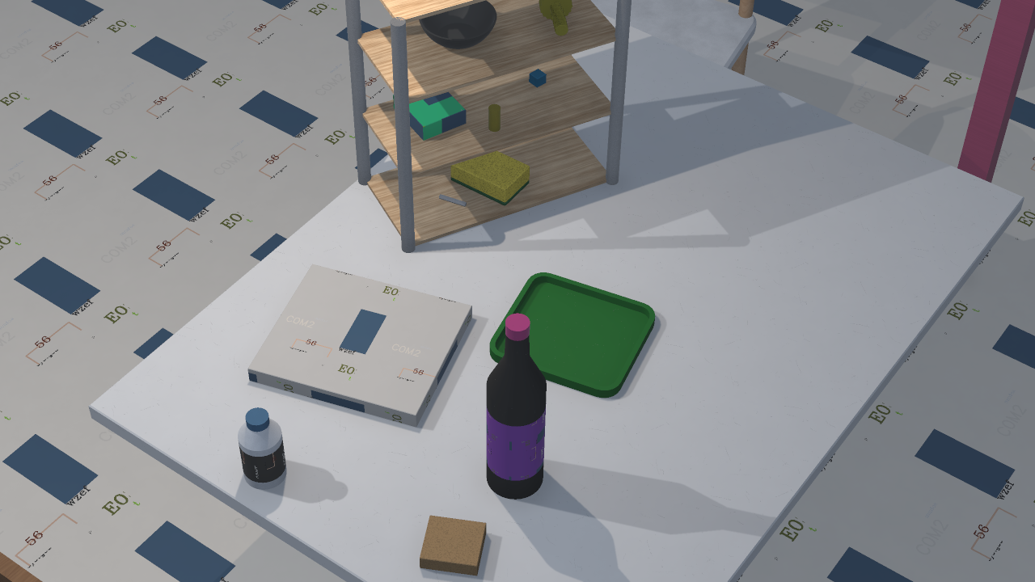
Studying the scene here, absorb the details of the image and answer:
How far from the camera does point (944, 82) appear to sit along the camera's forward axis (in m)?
4.013

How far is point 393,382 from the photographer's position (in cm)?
237.2

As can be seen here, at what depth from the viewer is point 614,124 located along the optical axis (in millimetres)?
2612

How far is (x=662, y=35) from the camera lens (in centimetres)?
336.9

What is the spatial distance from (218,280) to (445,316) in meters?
1.186

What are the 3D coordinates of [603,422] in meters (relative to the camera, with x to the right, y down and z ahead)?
(0.118, 0.181, 2.361)

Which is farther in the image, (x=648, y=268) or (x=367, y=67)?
(x=367, y=67)

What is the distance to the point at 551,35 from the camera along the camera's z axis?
98.53 inches

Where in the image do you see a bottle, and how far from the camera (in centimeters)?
[515, 417], 214.7 centimeters

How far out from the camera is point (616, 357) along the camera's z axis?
2.441 m

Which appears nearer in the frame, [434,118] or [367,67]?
[434,118]

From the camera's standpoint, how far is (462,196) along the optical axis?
266.8 cm

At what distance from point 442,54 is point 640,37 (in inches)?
23.62

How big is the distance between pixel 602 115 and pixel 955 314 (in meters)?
1.211

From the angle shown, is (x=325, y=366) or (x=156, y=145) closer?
(x=325, y=366)

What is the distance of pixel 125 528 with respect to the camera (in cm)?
308.9

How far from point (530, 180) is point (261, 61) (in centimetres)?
152.0

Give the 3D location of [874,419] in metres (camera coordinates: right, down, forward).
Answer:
(0.684, 0.247, 3.289)
